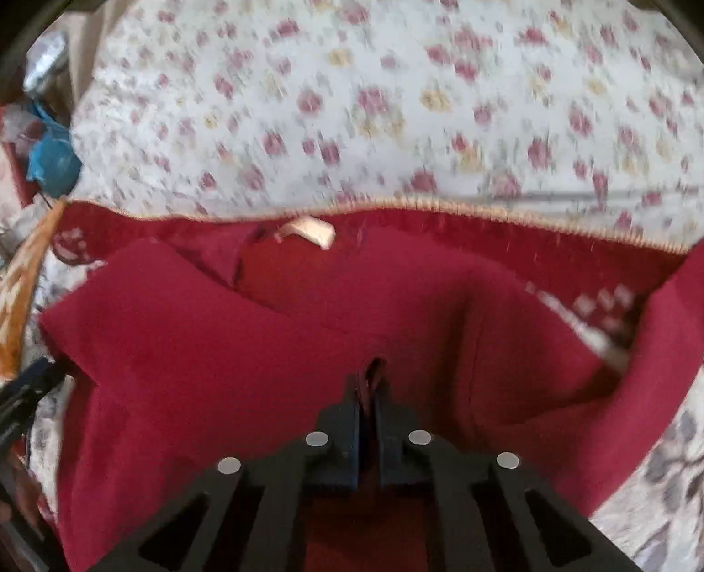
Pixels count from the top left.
Input: Could you estimate how far the red garment at <247, 344> is from the camera? I need it in millimeters. Reply in plain English.
Output: It's 158 mm away.
Input: For this image, is the camera closer to the spot at <366, 123> or not, when compared with the spot at <319, 293>? Write 1 for yes and 0 for no.
Output: 0
Input: From where the camera is, is the spot at <428, 336> the more distant one compared to the spot at <559, 469>? Write 1 for yes and 0 for no.
Output: 1
Input: What's the camera depth reading for the spot at <309, 190>? I need it in millimeters. Reply in plain English.
Output: Close to 283 mm.
Input: Which one is deeper in the image, the spot at <428, 206> or the spot at <193, 127>? Reply in plain English.
Output: The spot at <193, 127>, I'd say.
Input: I need the actual distance from the spot at <319, 293> to the red garment at <247, 344>, not the on-screen one. I need it in millimeters. Reply in plain English.
Output: Around 56 mm.
